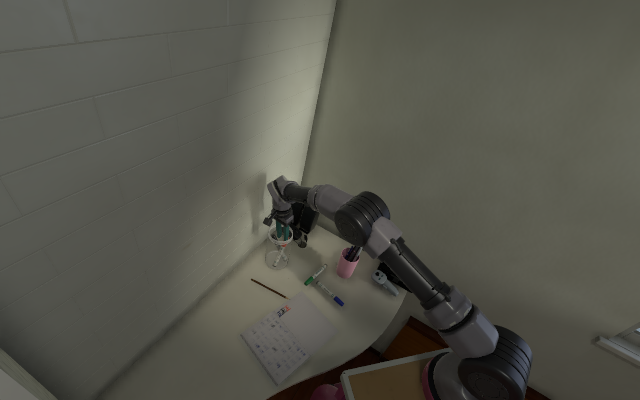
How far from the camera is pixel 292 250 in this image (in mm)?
1372

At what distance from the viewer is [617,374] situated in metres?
1.137

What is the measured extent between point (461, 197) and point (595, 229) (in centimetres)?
38.6

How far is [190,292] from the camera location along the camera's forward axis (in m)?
1.033

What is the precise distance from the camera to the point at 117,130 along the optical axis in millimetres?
544

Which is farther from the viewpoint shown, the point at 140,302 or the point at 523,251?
the point at 523,251

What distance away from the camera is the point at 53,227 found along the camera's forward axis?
0.526 meters

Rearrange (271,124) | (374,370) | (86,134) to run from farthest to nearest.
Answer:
(271,124) → (374,370) → (86,134)

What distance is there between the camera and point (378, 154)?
117.8 cm

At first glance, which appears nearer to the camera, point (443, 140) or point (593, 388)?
point (443, 140)

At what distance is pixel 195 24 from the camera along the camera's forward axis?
581mm

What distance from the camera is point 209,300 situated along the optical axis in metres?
1.122

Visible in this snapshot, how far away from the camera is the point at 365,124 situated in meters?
1.143

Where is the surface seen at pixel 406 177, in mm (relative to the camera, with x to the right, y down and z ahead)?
(331, -86, 1167)

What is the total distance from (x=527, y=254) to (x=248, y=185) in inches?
39.71

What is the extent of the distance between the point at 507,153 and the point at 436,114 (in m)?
0.249

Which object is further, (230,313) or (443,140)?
(230,313)

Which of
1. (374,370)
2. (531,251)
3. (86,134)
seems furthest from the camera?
(531,251)

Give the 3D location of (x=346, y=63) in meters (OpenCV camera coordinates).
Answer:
(0.092, -0.476, 1.064)

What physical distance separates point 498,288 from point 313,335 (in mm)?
751

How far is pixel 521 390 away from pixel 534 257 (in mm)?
622

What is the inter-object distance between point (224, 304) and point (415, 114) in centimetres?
95.8

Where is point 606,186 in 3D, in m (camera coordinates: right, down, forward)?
(0.814, -0.038, 0.867)
